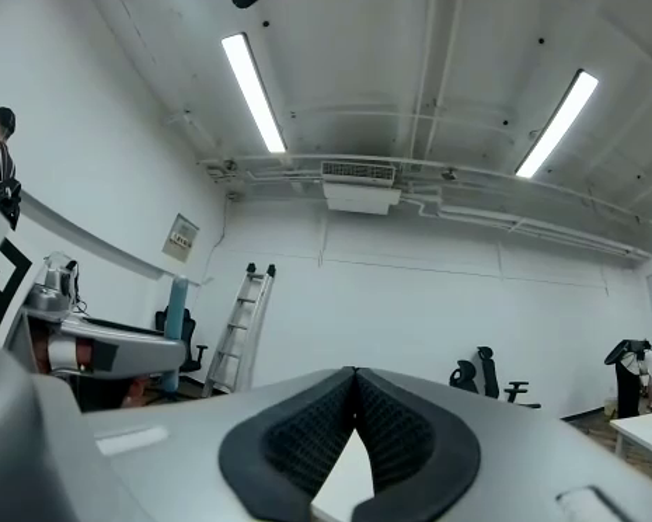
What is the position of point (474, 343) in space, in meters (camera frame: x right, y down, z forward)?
(1.183, 0.668, 1.381)

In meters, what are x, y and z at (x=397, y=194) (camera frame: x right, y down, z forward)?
(0.641, -0.618, 1.818)

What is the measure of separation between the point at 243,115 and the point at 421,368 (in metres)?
2.583

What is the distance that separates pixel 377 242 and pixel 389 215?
307 mm

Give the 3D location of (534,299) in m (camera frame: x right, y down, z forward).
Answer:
(1.801, 0.330, 1.298)

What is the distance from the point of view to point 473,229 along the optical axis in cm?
167.2

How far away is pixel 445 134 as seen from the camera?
1.418 m

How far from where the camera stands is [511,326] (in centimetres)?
131.8

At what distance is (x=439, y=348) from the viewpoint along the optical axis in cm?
146.2

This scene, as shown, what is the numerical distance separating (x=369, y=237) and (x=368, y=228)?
106 millimetres

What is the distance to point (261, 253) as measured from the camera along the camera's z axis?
223.8 cm

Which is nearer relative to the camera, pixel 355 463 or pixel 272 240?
pixel 355 463

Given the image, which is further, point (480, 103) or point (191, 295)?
point (191, 295)

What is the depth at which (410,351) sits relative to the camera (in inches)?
60.27

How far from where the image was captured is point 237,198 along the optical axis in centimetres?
263.3

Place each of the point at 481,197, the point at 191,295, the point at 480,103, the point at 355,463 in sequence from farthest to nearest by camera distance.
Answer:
1. the point at 191,295
2. the point at 481,197
3. the point at 480,103
4. the point at 355,463

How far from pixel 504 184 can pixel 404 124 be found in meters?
1.198

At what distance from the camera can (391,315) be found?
65.51 inches

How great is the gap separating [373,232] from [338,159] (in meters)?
0.750

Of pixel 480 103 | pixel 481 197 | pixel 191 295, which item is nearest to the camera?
pixel 480 103

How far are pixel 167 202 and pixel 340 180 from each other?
5.362ft

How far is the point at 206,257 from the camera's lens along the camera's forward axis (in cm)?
237.0

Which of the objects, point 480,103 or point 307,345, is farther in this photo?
point 307,345
